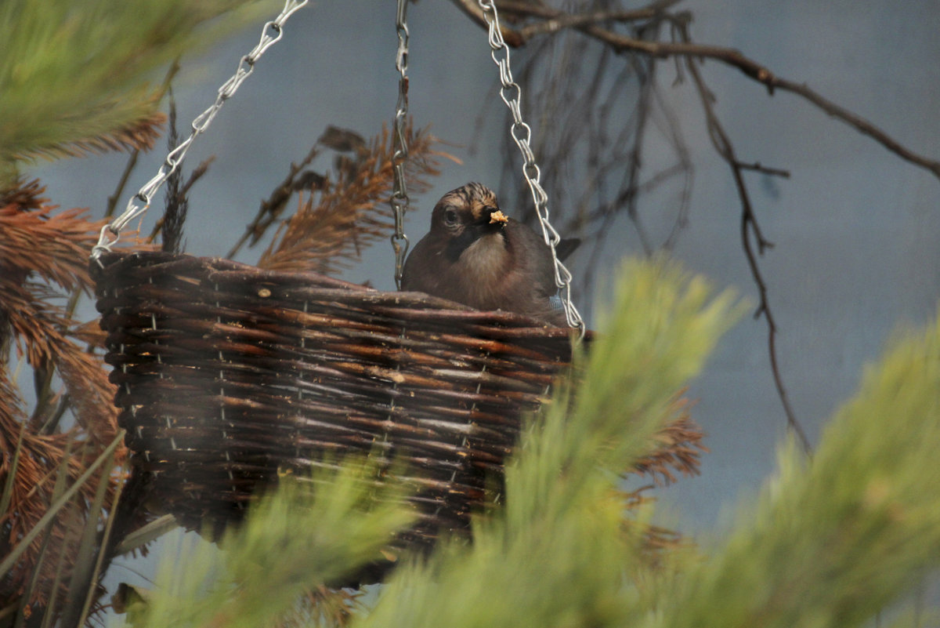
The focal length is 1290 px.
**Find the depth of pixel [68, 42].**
46.8 cm

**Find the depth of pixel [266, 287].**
68.3 cm

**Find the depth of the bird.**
92.6 cm

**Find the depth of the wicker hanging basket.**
69.4 cm

